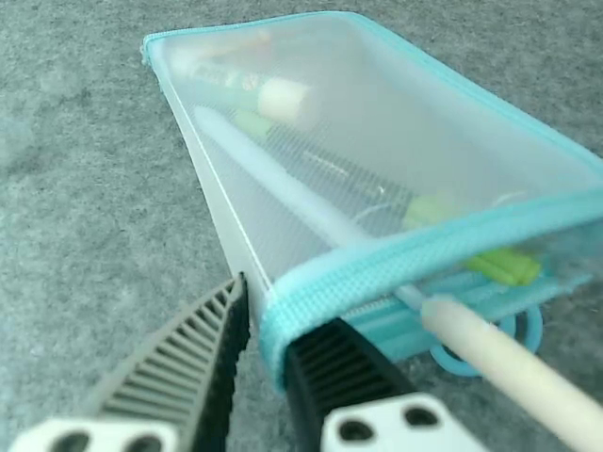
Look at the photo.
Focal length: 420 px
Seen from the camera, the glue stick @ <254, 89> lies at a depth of 8 inches.
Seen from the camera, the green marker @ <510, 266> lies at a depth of 5 inches.
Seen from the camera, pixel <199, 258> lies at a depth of 8 inches.
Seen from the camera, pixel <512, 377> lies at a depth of 4 inches.
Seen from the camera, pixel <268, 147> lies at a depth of 7 inches.
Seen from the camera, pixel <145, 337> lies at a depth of 7 inches.
